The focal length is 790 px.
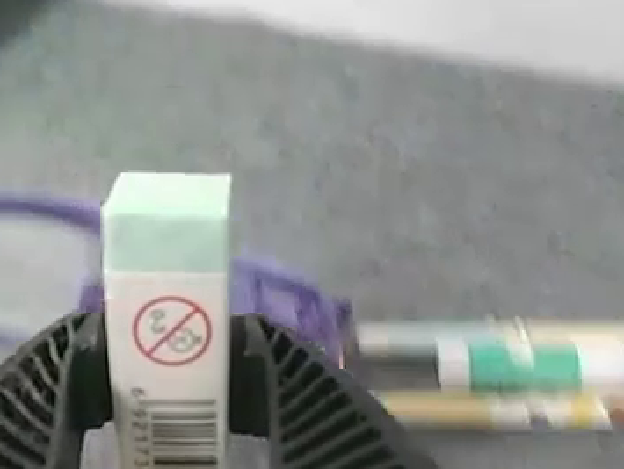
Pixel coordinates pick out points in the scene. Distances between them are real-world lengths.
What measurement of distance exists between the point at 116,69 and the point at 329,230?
0.23m

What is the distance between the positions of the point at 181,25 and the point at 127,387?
0.52 metres

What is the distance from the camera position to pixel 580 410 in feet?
1.21

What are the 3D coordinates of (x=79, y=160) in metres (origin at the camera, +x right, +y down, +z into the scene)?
(-0.154, -0.049, 0.515)

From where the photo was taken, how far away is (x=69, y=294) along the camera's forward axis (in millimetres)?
446

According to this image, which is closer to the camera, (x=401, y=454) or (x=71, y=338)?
(x=401, y=454)

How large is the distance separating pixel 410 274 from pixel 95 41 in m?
0.32

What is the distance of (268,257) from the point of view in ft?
1.47

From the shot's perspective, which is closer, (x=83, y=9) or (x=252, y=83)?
(x=252, y=83)

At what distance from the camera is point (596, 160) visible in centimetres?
47.4

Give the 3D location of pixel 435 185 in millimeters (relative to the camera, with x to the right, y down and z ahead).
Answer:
(72, -29, 473)

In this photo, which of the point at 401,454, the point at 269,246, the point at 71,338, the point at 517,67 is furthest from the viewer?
the point at 517,67

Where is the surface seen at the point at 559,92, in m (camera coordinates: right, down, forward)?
(0.154, -0.089, 0.512)

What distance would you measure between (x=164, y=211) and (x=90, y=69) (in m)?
0.51

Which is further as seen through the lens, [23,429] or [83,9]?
[83,9]

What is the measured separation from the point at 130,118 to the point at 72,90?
0.06 meters

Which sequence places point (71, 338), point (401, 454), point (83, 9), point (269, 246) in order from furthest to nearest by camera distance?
1. point (83, 9)
2. point (269, 246)
3. point (71, 338)
4. point (401, 454)

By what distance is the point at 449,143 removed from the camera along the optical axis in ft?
1.62

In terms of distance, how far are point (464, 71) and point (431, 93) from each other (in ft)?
0.10

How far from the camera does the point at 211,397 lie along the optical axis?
0.12 metres

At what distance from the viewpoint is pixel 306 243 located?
1.490ft

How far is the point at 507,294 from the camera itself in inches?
16.64

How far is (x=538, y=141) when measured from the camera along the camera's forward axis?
48.7 centimetres
